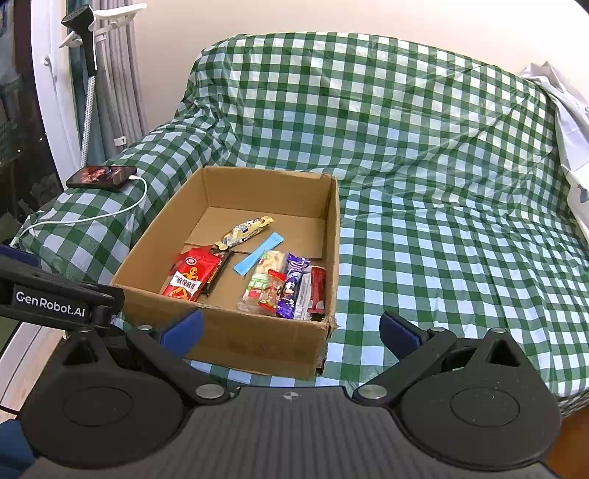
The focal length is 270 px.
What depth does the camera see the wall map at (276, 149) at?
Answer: not in frame
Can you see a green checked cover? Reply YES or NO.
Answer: YES
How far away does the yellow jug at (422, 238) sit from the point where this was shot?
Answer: not in frame
